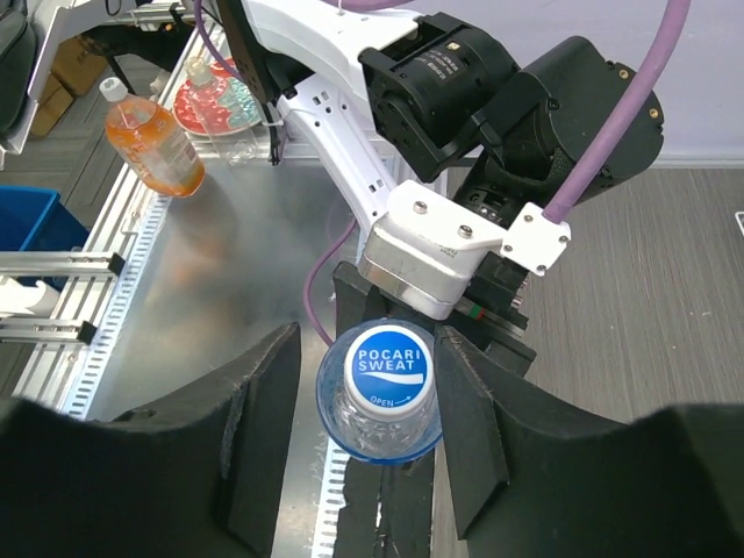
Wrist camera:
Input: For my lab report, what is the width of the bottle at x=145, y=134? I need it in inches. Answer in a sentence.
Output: A grasp on the bottle at x=145, y=134 requires a jaw opening of about 3.8 in.
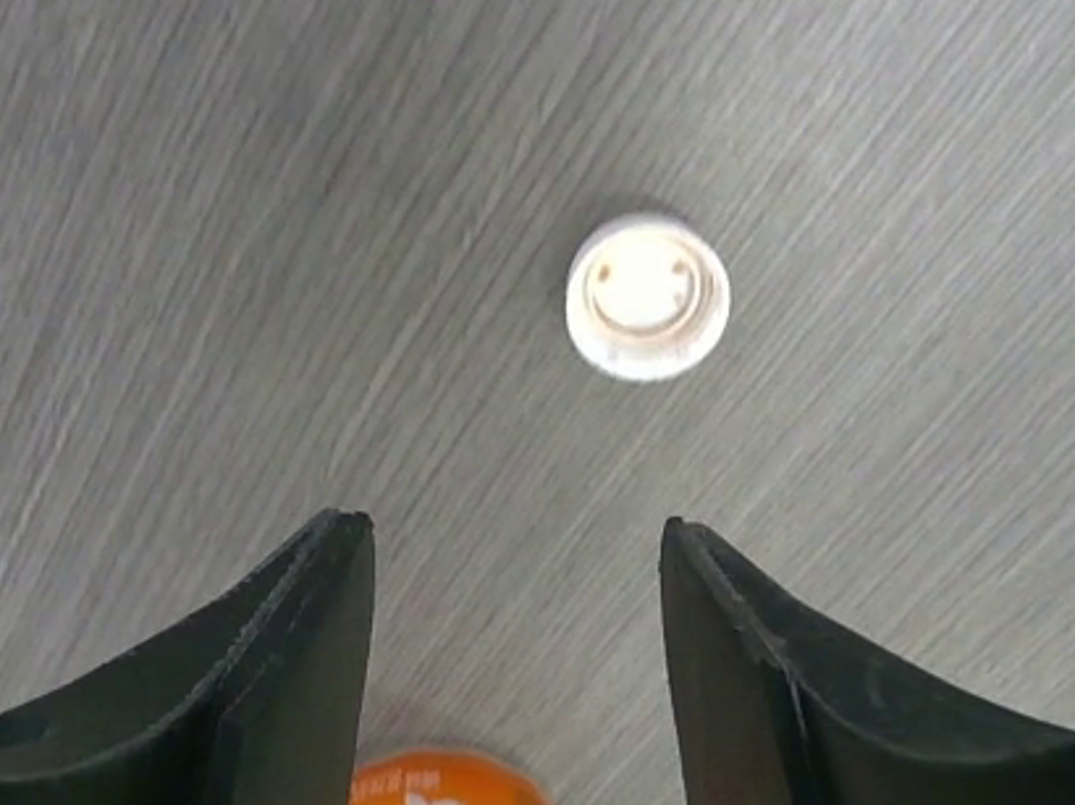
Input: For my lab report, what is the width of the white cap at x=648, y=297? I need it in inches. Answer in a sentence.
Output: A grasp on the white cap at x=648, y=297 requires a jaw opening of about 1.2 in.
